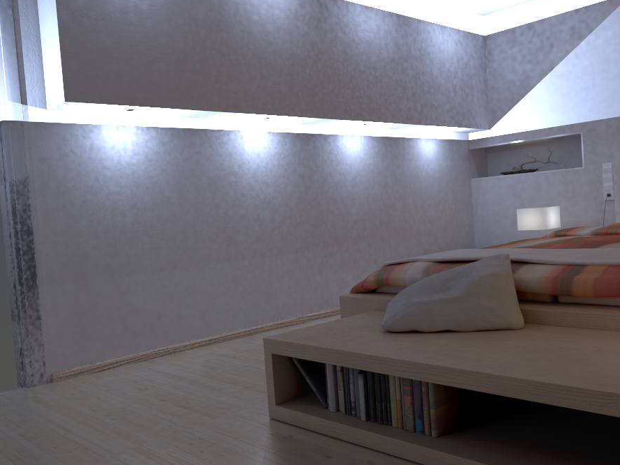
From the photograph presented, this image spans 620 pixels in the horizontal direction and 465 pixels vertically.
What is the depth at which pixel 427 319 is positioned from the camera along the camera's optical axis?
2.18 metres

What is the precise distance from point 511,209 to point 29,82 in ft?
13.3

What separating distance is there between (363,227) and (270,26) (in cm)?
165

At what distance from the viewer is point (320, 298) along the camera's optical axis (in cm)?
439

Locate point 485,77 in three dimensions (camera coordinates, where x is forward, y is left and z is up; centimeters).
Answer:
(557, -156, 138)

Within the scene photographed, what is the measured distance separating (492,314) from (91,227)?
83.3 inches

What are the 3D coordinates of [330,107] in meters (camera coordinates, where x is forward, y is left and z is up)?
(4.20, -0.14, 0.85)

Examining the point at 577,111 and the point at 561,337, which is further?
the point at 577,111

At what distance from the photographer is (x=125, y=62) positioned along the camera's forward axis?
316cm

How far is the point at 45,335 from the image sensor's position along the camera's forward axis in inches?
120

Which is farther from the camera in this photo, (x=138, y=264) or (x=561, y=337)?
(x=138, y=264)

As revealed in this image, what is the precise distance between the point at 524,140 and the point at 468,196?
0.70 metres

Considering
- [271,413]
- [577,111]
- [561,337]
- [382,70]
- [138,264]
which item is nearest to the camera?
[561,337]

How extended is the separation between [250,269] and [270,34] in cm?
148

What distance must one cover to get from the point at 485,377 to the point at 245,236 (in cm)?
250

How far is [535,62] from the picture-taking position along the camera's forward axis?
17.3ft

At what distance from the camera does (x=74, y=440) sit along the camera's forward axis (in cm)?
221

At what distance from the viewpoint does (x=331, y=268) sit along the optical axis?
448 cm

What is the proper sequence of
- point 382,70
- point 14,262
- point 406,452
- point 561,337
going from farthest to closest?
1. point 382,70
2. point 14,262
3. point 561,337
4. point 406,452

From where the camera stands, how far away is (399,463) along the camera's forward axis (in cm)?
183

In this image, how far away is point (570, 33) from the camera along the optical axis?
5.04 meters

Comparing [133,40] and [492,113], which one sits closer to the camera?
[133,40]

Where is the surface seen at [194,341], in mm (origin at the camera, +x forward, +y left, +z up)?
(3645, 683, -646)
